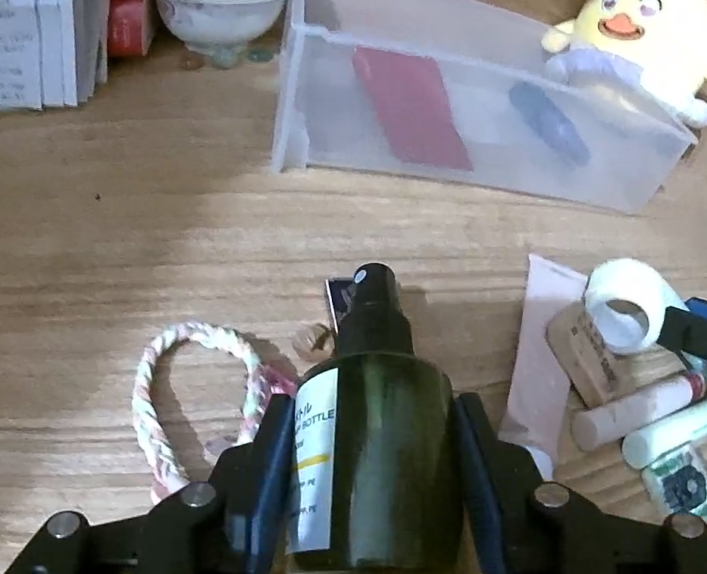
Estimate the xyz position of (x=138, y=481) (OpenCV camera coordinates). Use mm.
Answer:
(-65, 58, 121)

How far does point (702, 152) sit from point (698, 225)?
0.139 meters

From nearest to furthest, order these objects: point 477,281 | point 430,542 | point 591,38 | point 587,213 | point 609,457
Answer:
point 430,542, point 609,457, point 477,281, point 587,213, point 591,38

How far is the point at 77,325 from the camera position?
0.150 m

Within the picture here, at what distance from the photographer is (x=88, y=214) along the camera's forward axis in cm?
18.7

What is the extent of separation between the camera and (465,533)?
0.086m

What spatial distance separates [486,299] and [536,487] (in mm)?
131

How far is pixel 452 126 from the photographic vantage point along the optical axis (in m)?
0.223

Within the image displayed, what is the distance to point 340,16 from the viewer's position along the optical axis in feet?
1.011

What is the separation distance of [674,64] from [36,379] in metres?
0.480

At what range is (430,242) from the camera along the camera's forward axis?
21.8cm

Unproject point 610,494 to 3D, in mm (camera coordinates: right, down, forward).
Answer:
(97, 79, 145)

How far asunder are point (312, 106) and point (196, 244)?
8.2cm

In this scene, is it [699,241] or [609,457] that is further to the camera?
[699,241]

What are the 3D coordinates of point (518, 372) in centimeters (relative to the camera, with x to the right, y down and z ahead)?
(6.5, 3.4, 17.5)

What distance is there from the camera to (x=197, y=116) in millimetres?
254

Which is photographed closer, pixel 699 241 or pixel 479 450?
pixel 479 450

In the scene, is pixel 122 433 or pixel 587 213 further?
pixel 587 213

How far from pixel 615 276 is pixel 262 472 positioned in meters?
0.171

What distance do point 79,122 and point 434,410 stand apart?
0.259 meters

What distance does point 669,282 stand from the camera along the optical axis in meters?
0.245

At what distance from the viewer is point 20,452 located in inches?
4.52

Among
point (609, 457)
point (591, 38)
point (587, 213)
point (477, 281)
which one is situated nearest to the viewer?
point (609, 457)
